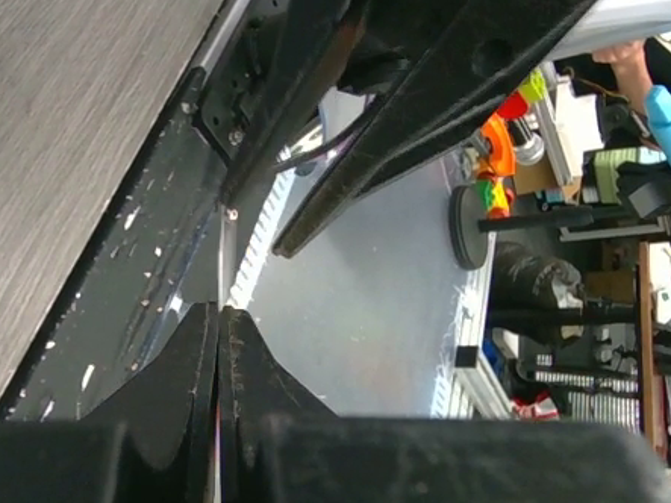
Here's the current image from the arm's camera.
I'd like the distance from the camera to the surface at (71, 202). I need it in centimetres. 33.2 centimetres
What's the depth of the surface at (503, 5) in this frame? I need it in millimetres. 150 millimetres
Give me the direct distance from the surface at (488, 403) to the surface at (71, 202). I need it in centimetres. 66.5 centimetres
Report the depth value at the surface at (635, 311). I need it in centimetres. 326.8 centimetres
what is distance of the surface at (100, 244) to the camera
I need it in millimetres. 350 millimetres
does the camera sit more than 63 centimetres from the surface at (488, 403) yes
